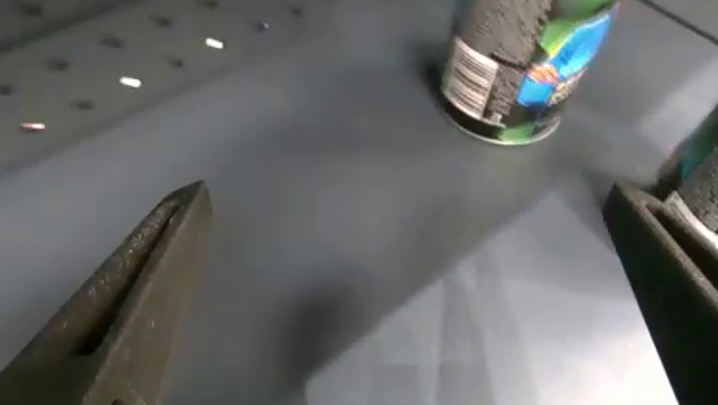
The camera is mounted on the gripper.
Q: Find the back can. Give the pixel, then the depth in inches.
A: <515, 36>, 8.8 in
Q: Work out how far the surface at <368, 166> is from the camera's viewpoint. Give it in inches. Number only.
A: 10.2
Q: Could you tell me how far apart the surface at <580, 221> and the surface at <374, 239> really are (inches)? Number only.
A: 3.9
